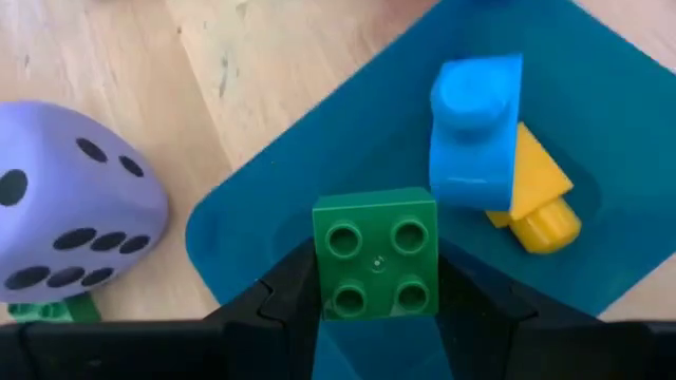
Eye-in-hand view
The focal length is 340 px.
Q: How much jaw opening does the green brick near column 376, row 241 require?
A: 3.2 cm
